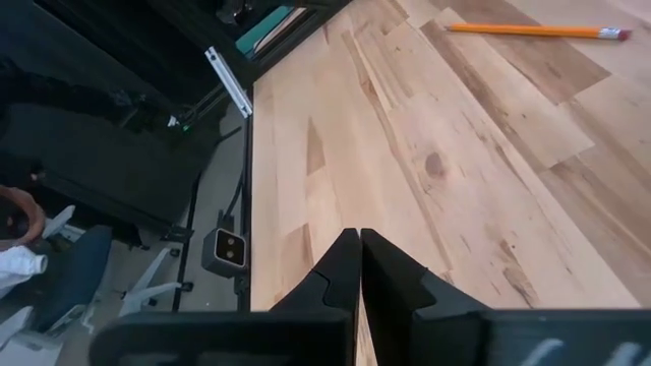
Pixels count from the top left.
What is the separation between the fingertips and the orange pencil in cm? Answer: About 31.3 centimetres
